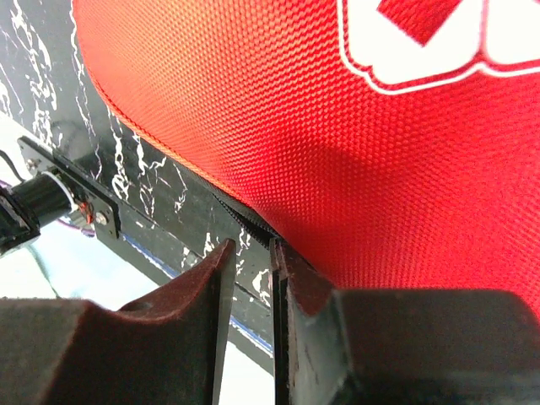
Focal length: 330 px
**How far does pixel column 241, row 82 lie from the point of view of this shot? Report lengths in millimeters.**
106mm

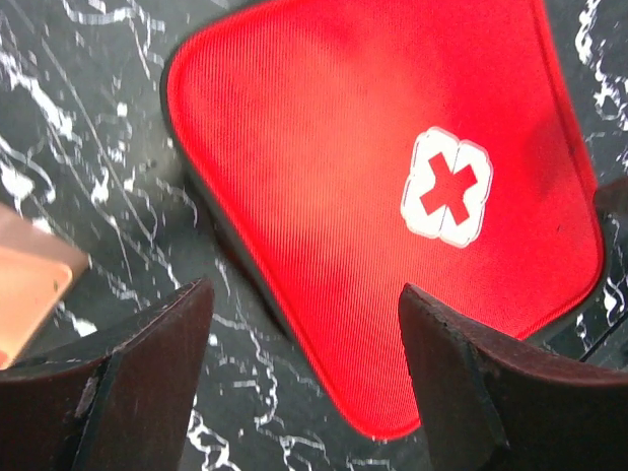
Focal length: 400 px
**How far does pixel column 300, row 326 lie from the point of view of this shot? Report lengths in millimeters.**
208mm

